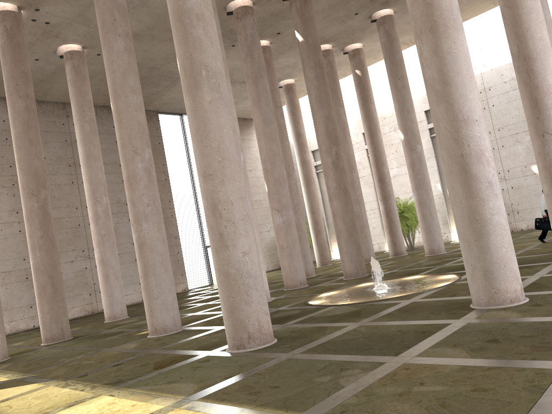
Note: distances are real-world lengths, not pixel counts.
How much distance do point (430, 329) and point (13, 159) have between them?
68.0ft

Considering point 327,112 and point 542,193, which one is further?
point 542,193

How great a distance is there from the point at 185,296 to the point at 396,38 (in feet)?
49.9

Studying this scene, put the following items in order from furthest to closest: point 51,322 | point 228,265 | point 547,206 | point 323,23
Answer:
point 323,23, point 51,322, point 547,206, point 228,265

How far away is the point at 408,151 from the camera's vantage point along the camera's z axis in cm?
1991

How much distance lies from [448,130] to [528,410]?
507 centimetres

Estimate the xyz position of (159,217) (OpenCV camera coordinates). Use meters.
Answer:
(-2.88, 0.26, 11.78)

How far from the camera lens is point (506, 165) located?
23783 millimetres

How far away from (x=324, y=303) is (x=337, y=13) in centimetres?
1317

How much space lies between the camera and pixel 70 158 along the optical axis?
77.0 ft

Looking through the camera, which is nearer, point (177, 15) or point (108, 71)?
point (177, 15)

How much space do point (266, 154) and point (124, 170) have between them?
6.21m

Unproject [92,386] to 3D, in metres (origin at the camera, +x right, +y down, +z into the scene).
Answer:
(-2.80, 2.75, 7.32)

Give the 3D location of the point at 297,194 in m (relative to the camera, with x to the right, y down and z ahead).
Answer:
(0.94, -0.52, 20.60)

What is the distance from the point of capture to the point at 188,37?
8228mm

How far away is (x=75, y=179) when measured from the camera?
23.5 m

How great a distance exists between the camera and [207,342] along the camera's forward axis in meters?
9.33

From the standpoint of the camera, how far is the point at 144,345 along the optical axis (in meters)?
10.4

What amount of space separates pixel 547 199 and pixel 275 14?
12.7 m

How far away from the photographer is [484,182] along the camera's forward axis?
24.9 ft

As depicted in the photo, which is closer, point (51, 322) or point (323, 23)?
point (51, 322)

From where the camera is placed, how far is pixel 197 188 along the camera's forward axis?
28.7 metres

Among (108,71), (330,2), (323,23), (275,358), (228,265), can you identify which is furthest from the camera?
(323,23)
